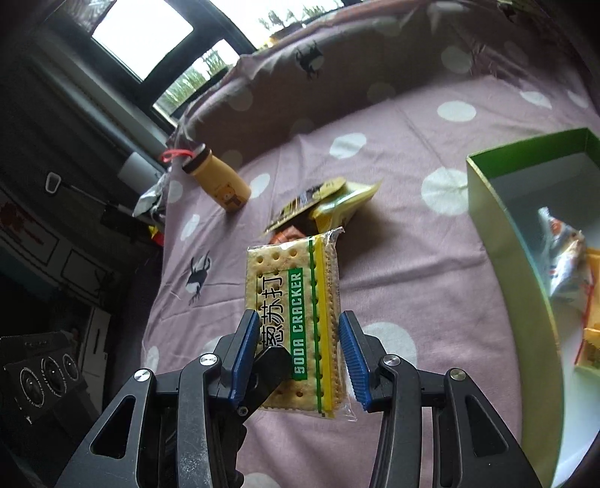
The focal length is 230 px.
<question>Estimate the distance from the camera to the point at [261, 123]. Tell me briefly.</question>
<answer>That's 0.489 metres.</answer>
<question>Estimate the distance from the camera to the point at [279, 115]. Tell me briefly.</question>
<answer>That's 0.470 metres.</answer>
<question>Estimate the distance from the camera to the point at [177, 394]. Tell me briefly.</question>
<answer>That's 0.064 metres.</answer>
